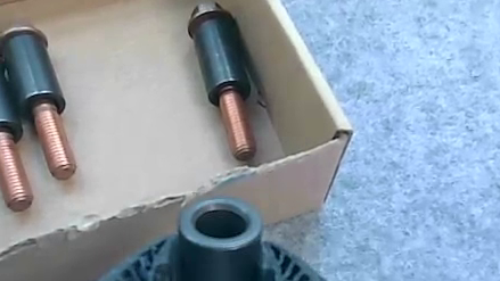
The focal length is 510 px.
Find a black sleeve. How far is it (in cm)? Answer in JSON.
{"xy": [215, 280], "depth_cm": 11.3}
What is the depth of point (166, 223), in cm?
15.5
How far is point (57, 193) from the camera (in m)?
0.20
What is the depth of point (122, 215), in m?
0.14
